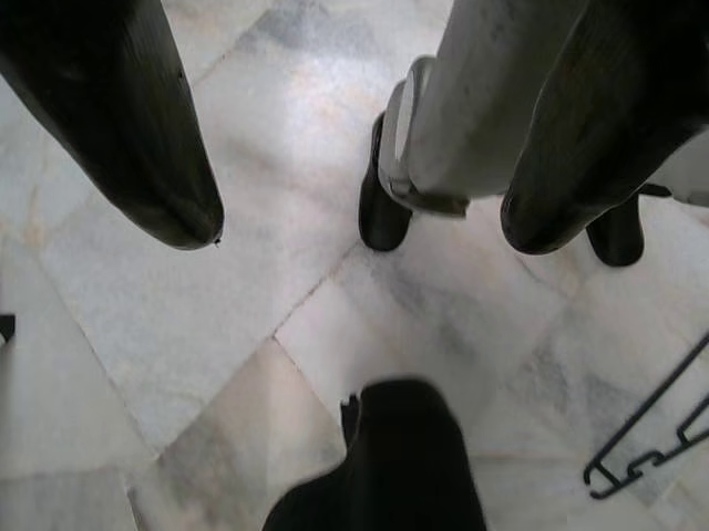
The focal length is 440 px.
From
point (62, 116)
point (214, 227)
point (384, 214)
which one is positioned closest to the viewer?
point (62, 116)

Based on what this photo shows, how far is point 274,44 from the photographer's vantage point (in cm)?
60.2

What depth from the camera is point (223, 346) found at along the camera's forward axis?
1.909ft

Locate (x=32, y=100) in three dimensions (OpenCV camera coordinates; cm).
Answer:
(-4.4, -2.4, 6.0)

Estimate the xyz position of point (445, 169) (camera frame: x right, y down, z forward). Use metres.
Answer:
(0.046, -0.051, 0.219)

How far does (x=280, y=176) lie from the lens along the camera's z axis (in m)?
0.60

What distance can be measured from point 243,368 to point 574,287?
460 millimetres

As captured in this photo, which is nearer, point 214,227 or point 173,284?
point 214,227

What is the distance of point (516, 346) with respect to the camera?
0.59m

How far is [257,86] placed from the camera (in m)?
0.60

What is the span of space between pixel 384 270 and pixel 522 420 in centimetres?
27.2

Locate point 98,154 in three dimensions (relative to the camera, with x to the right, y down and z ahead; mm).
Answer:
(-37, -17, 63)

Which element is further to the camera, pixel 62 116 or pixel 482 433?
pixel 482 433

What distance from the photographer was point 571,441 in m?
0.58

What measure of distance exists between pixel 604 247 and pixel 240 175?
1.662ft

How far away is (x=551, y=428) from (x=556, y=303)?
167 mm

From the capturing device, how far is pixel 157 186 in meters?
0.07

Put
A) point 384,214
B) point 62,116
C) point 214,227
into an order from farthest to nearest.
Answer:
point 384,214 → point 214,227 → point 62,116

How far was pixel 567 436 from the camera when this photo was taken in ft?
1.91

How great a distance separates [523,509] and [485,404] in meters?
0.14

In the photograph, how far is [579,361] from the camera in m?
0.59

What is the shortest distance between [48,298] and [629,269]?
2.594ft

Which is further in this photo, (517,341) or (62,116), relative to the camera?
(517,341)
